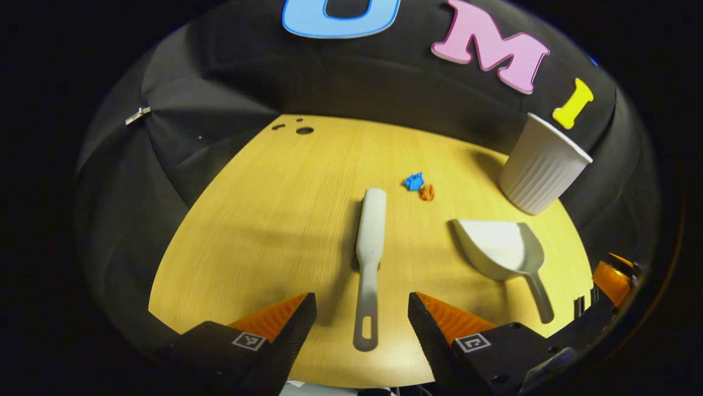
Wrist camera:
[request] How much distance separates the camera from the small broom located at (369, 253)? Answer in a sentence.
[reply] The estimated depth of the small broom located at (369, 253) from the camera is 213 millimetres.
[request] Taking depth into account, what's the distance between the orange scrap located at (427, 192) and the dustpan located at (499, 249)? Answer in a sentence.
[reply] The 3D distance between the orange scrap located at (427, 192) and the dustpan located at (499, 249) comes to 195 millimetres.
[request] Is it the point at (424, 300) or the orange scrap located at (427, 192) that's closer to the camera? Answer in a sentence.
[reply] Of the point at (424, 300) and the orange scrap located at (427, 192), the camera is closer to the point at (424, 300).
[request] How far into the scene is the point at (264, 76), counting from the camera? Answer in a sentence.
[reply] Relative to the camera, the point at (264, 76) sits at a depth of 450 millimetres.
